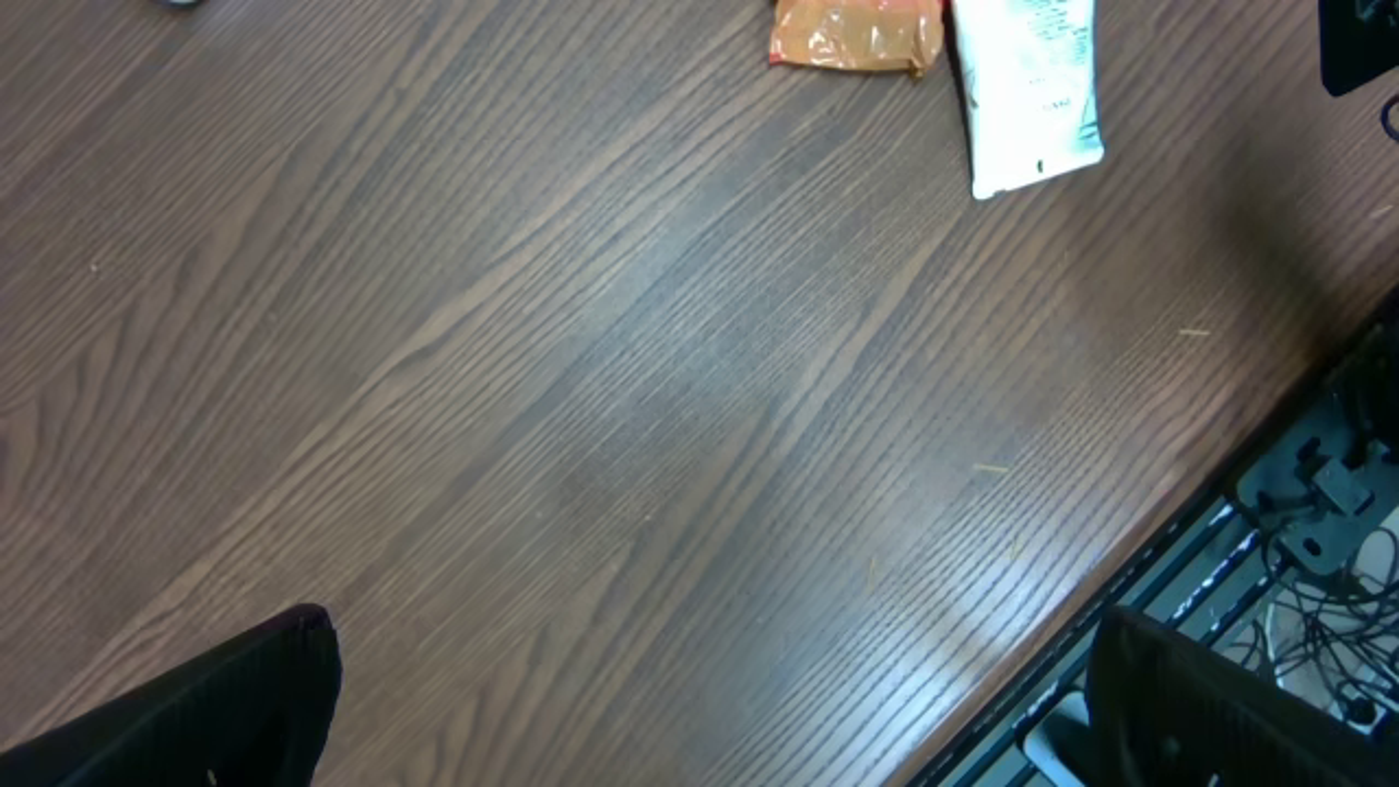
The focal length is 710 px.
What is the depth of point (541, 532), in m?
0.387
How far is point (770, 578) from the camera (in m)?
0.390
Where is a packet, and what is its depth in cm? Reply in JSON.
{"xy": [833, 33], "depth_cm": 37.4}
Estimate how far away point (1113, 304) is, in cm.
39.4
